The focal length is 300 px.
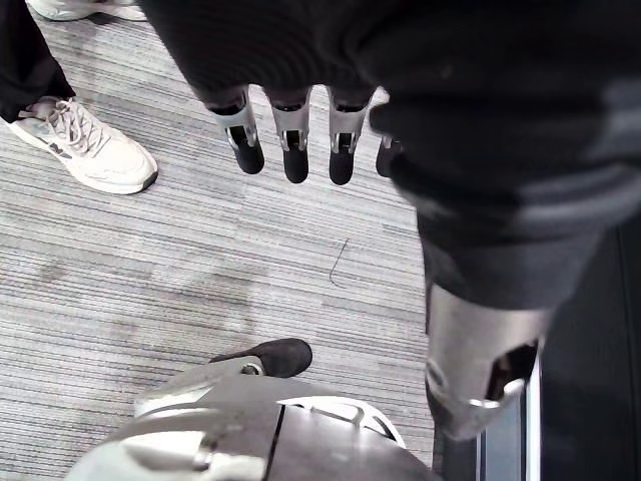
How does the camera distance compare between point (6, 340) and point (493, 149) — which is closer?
point (493, 149)

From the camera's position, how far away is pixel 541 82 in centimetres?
4.3

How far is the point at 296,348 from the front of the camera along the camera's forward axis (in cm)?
54.5

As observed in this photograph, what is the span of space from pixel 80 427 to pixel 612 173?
25.64 inches

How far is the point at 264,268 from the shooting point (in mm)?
582

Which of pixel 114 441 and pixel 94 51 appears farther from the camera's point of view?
pixel 94 51

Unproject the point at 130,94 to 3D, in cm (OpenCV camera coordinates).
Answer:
(-38.9, -30.4, 59.8)

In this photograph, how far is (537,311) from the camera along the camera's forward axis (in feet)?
0.206

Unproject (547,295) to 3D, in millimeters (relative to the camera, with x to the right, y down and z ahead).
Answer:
(44, 9, 61)

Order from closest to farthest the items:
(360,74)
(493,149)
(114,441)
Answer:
(493,149)
(360,74)
(114,441)

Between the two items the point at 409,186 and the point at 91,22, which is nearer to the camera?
the point at 409,186

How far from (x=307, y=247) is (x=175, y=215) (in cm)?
25.4

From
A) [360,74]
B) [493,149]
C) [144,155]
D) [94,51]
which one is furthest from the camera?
[94,51]

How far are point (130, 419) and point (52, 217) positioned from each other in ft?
1.178

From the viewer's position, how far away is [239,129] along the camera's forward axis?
0.147 meters

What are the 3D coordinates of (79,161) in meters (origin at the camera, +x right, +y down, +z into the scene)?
(-0.411, -0.144, 0.502)

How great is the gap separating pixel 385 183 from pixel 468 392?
64.3cm

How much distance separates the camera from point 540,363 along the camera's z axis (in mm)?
502

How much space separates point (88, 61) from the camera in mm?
593

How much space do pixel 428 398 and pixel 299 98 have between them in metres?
0.119

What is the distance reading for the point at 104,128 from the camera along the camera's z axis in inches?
20.15

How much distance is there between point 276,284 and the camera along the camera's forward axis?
58.0 cm

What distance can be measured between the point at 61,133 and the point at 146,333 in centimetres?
34.6
